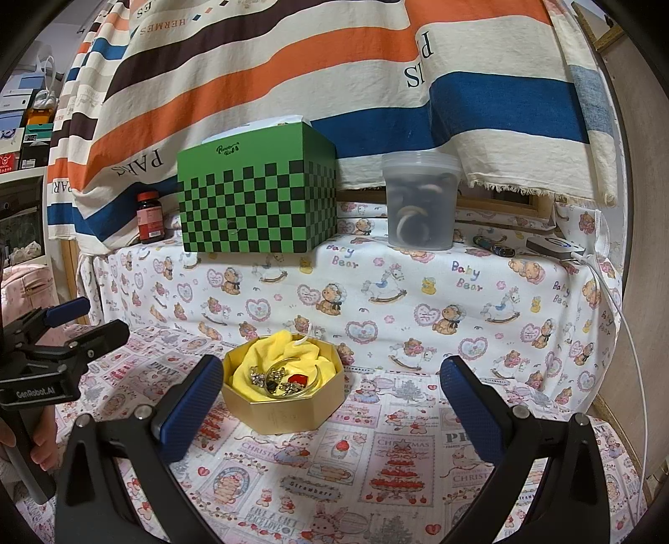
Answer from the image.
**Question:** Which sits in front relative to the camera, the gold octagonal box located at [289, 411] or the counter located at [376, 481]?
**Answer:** The counter.

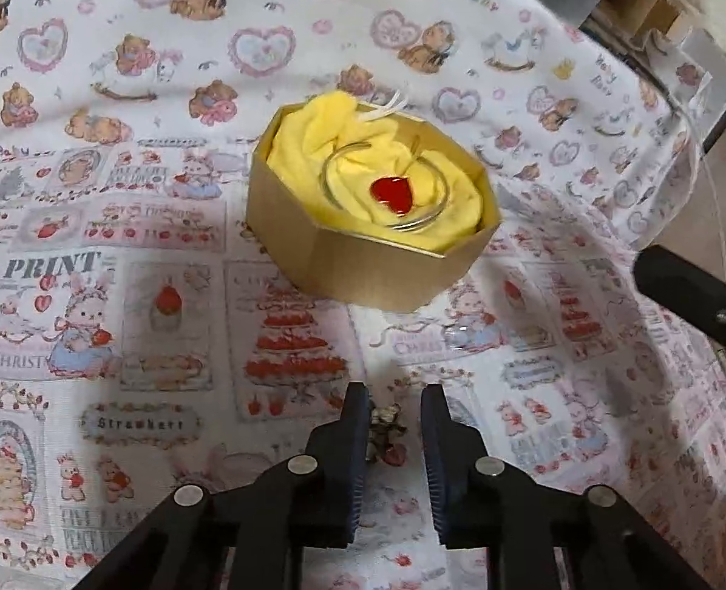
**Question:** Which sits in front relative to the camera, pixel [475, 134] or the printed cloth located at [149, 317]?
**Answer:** The printed cloth located at [149, 317].

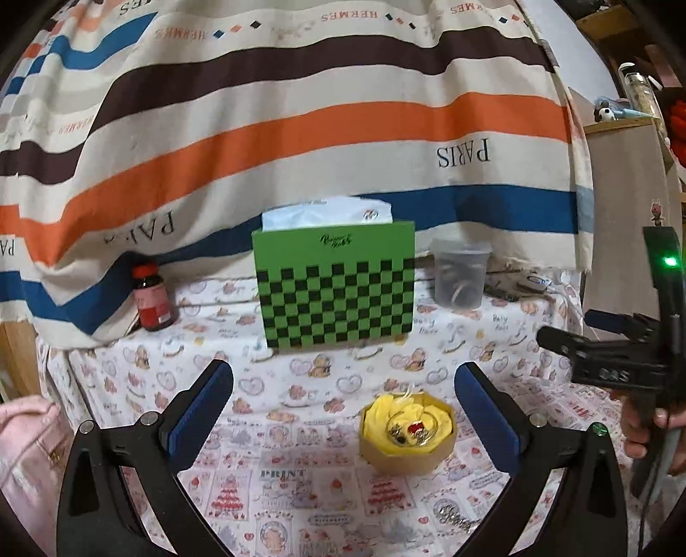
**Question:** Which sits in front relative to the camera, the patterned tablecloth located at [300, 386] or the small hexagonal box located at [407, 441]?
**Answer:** The small hexagonal box.

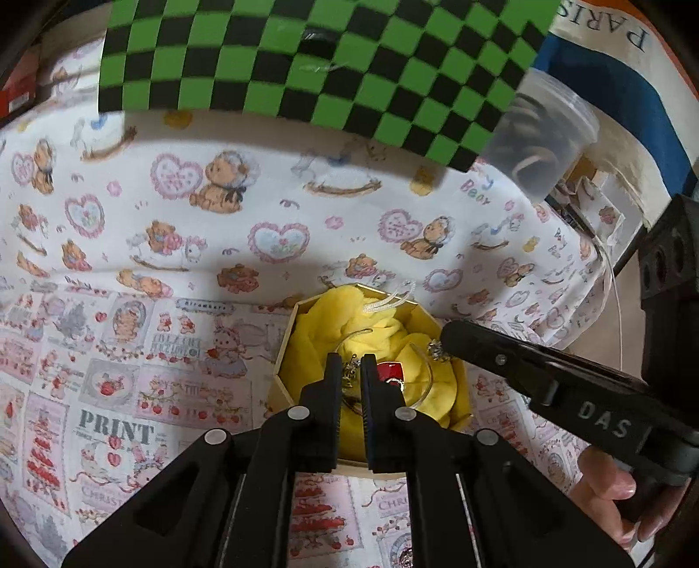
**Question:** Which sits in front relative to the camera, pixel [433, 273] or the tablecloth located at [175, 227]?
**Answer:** The tablecloth located at [175, 227].

